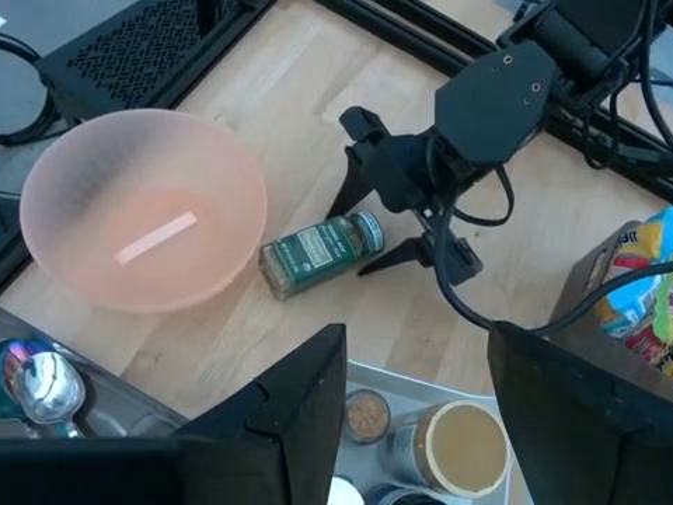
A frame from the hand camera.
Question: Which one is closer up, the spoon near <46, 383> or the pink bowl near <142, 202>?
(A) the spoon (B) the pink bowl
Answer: (A) the spoon

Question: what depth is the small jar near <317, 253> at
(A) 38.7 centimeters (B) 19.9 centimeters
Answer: (A) 38.7 centimeters

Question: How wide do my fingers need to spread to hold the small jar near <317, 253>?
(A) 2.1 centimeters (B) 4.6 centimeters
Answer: (B) 4.6 centimeters

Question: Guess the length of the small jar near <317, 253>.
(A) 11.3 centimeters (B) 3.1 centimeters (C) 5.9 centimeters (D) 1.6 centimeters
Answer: (A) 11.3 centimeters

